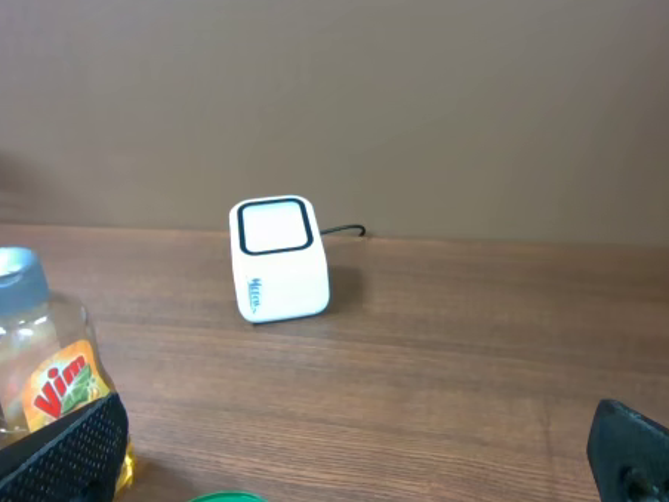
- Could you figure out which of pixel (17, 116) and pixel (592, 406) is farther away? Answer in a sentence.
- My answer is pixel (17, 116).
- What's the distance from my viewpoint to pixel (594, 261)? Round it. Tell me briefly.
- Looks like 22 inches.
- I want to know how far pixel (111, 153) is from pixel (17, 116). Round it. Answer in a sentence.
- My estimate is 6 inches.
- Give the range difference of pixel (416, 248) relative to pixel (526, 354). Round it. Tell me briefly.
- Roughly 8 inches.
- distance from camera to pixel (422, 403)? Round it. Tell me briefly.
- Maybe 15 inches.
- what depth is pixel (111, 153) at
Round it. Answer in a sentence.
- I'd say 27 inches.
